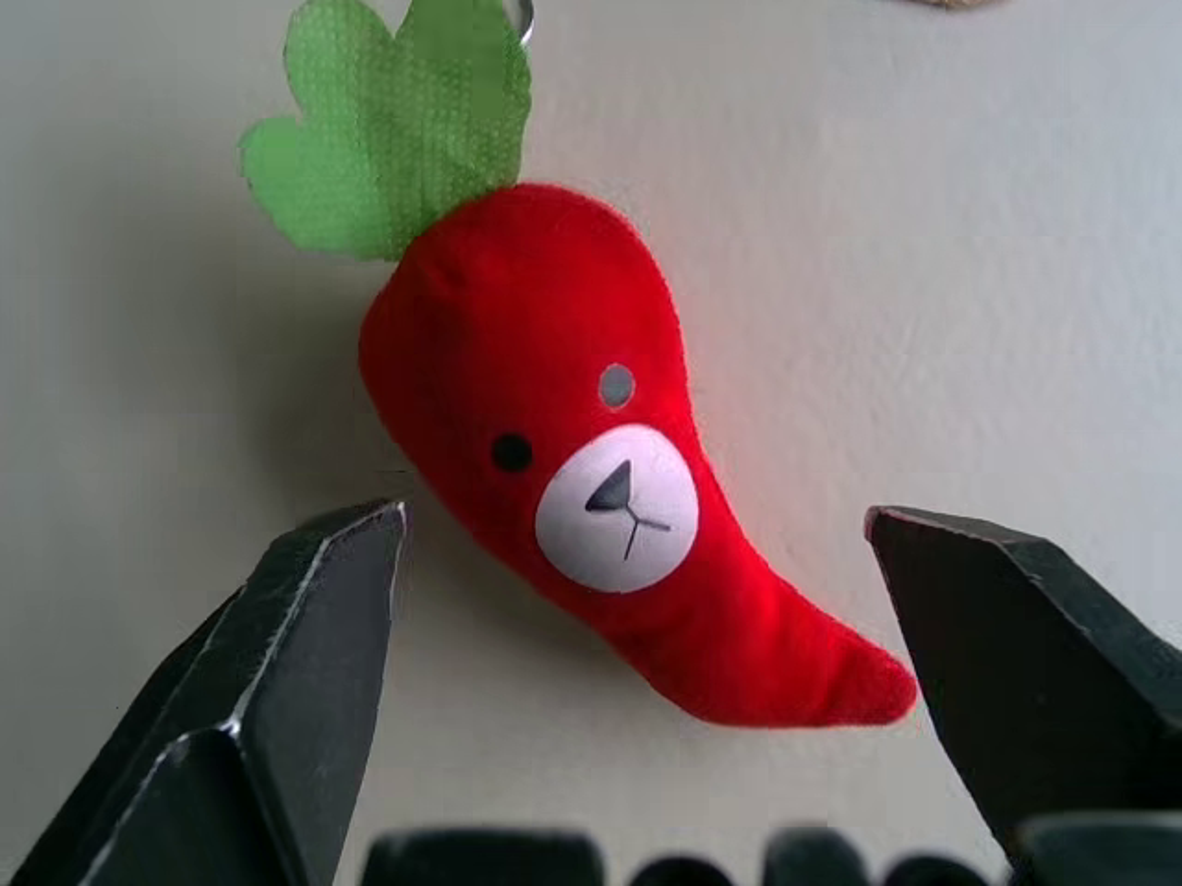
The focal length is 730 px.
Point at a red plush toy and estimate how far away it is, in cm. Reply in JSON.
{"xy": [523, 359], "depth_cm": 11.3}
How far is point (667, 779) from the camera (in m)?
0.158
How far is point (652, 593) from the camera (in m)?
0.125
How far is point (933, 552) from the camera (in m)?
0.088
